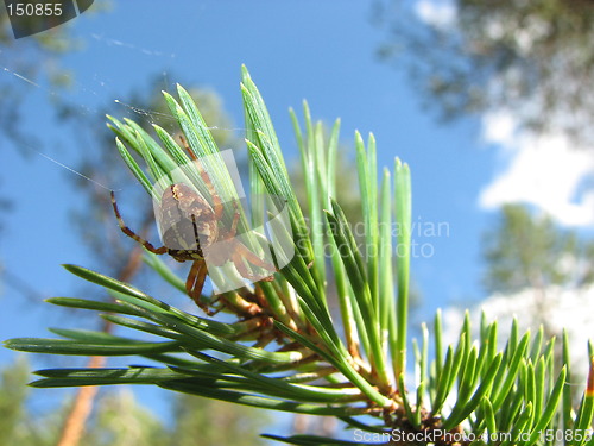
Question: Please compute the straight-line distance between the cross spider at pixel (197,234) and the spot at (229,194).
Answer: 8mm

Question: Please compute the straight-line distance between the spot at (223,278) and the spot at (309,146).
Answer: 36mm

Question: The cross spider at pixel (197,234) — depth?
Answer: 128mm

Question: Estimate depth: the spot at (223,278).
Answer: 151mm

